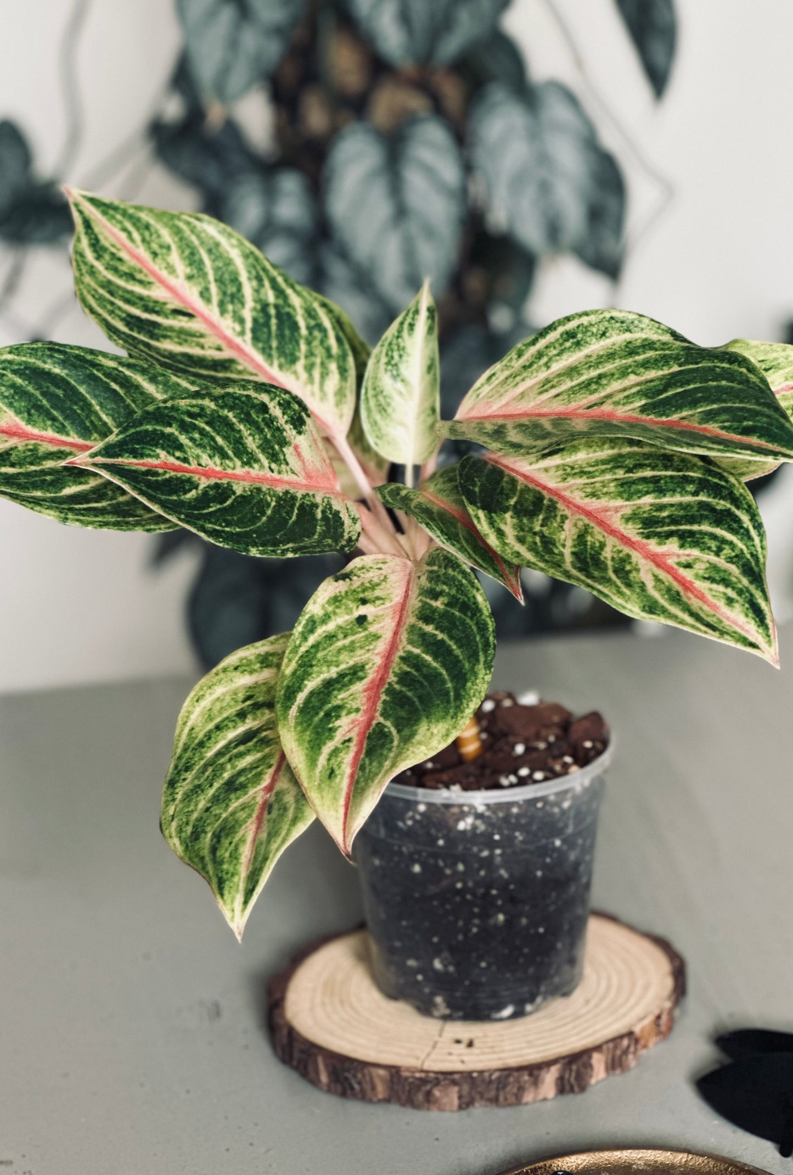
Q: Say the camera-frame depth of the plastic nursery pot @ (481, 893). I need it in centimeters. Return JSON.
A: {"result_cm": 74.2}
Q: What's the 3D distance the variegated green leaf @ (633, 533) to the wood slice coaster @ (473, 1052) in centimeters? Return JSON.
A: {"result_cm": 26.0}
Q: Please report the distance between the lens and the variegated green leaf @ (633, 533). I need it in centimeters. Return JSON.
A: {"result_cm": 63.0}
